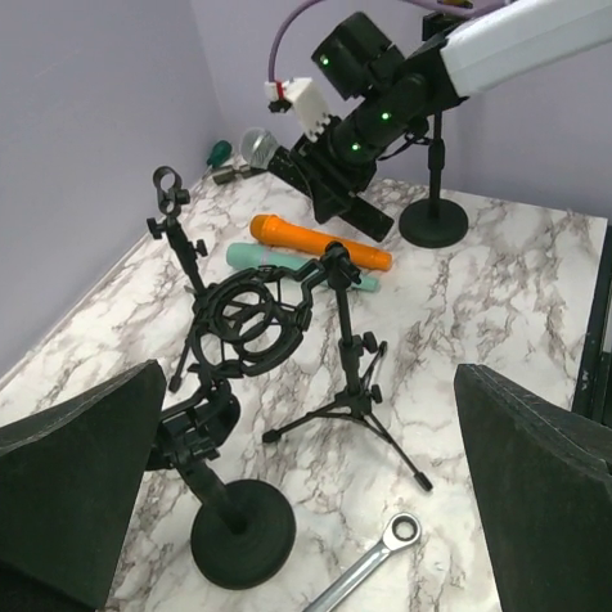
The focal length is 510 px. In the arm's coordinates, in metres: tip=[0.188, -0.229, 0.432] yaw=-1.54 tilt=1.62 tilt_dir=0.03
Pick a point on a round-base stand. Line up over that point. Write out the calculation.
Round-base stand: pixel (234, 559)
Going straight down, the gripper lands: below the image
Offset right in the image: about -0.141 m
Offset up in the image: about 0.074 m
Image right, in the arm's axes = (cos(yaw), sin(yaw)) = (cos(-1.54), sin(-1.54)) = (0.031, -1.000)
Image up, in the arm's axes = (-sin(yaw), cos(yaw)) = (1.000, 0.031)
Move = offset right * image right + offset up * image up = -0.141 * (0.031, -1.000) + 0.074 * (1.000, 0.031) = (0.070, 0.143) m
Target = tip + move = (0.188, -0.229) + (0.070, 0.143) = (0.258, -0.086) m
Distance to move = sqrt(0.070^2 + 0.143^2) = 0.159 m
Already lined up (within 0.02 m)? 0.159 >= 0.02, so no
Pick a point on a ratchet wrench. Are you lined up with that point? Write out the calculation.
Ratchet wrench: pixel (403, 532)
Going straight down, the gripper lands: below the image
Offset right in the image: about 0.029 m
Offset up in the image: about 0.098 m
Image right, in the arm's axes = (cos(yaw), sin(yaw)) = (cos(-1.54), sin(-1.54)) = (0.031, -1.000)
Image up, in the arm's axes = (-sin(yaw), cos(yaw)) = (1.000, 0.031)
Move = offset right * image right + offset up * image up = 0.029 * (0.031, -1.000) + 0.098 * (1.000, 0.031) = (0.099, -0.026) m
Target = tip + move = (0.188, -0.229) + (0.099, -0.026) = (0.287, -0.255) m
Distance to move = sqrt(0.099^2 + (-0.026)^2) = 0.102 m
Lined up (within 0.02 m)? 0.102 >= 0.02, so no
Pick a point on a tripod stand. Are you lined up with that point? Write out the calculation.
Tripod stand: pixel (360, 395)
Going straight down, the gripper lands: below the image
Offset right in the image: about -0.004 m
Offset up in the image: about 0.218 m
Image right, in the arm's axes = (cos(yaw), sin(yaw)) = (cos(-1.54), sin(-1.54)) = (0.031, -1.000)
Image up, in the arm's axes = (-sin(yaw), cos(yaw)) = (1.000, 0.031)
Move = offset right * image right + offset up * image up = -0.004 * (0.031, -1.000) + 0.218 * (1.000, 0.031) = (0.218, 0.011) m
Target = tip + move = (0.188, -0.229) + (0.218, 0.011) = (0.406, -0.218) m
Distance to move = sqrt(0.218^2 + 0.011^2) = 0.218 m
Lined up (within 0.02 m)? 0.218 >= 0.02, so no
